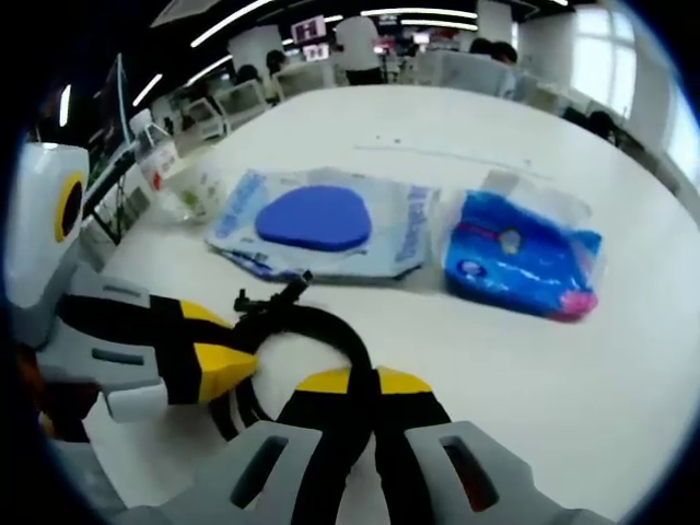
| depth of the spot at pixel (322, 275) (cm) | 16.1 |
| point-to-point distance the spot at pixel (509, 102)–the spot at pixel (487, 124) (cm) | 39.1 |
| depth reading for the spot at pixel (313, 154) (cm) | 30.4 |
| closer one (the spot at pixel (526, 296), the spot at pixel (229, 361)) | spot at pixel (229, 361) |
| the spot at pixel (509, 102) compared to the spot at pixel (487, 124), nearer | spot at pixel (487, 124) |
| the spot at pixel (440, 211) range from camera (cm) | 19.9 |
| straight-line distance the spot at pixel (313, 154) to the spot at pixel (229, 361) (cm) | 29.5 |
